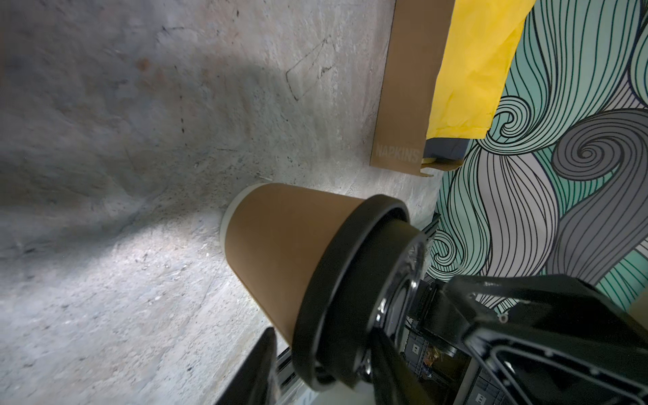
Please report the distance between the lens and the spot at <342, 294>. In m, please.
0.080 m
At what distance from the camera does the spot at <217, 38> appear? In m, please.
0.115 m
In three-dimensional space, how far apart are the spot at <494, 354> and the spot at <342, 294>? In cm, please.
10.1 cm
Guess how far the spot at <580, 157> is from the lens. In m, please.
0.449 m
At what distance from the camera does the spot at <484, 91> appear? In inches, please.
12.3 in
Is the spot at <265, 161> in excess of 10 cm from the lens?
yes
